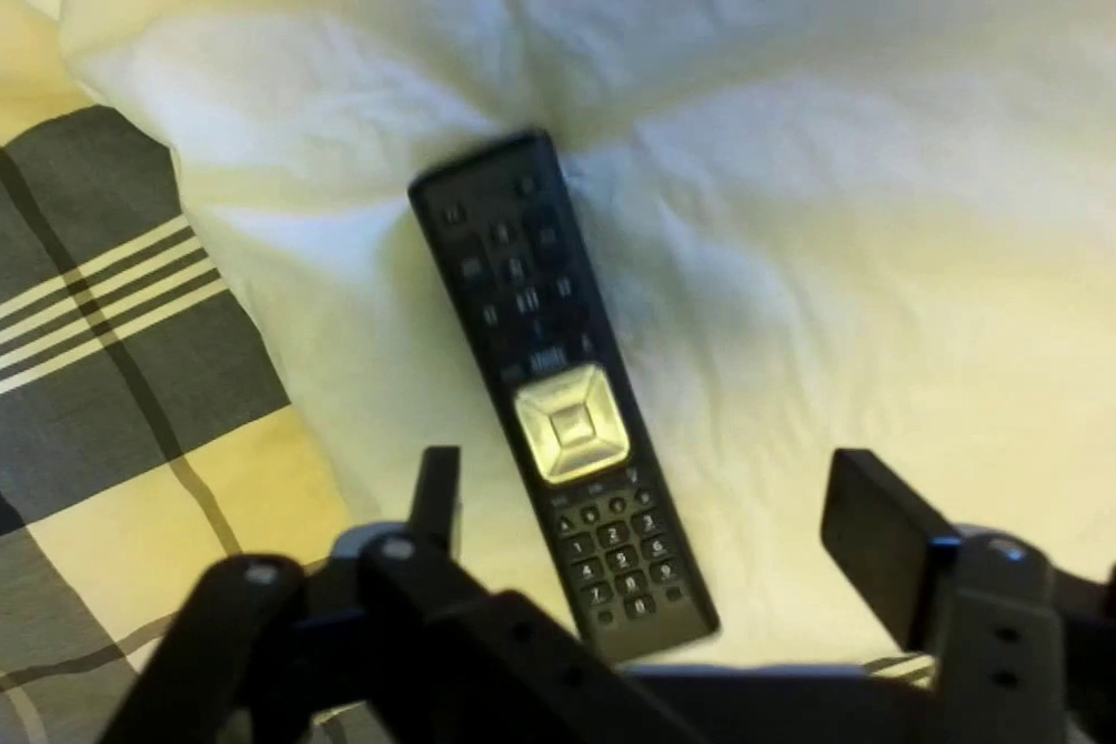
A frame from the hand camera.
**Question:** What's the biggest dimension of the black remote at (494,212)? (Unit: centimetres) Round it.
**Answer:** About 19 cm

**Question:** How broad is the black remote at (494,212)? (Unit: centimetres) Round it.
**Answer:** About 5 cm

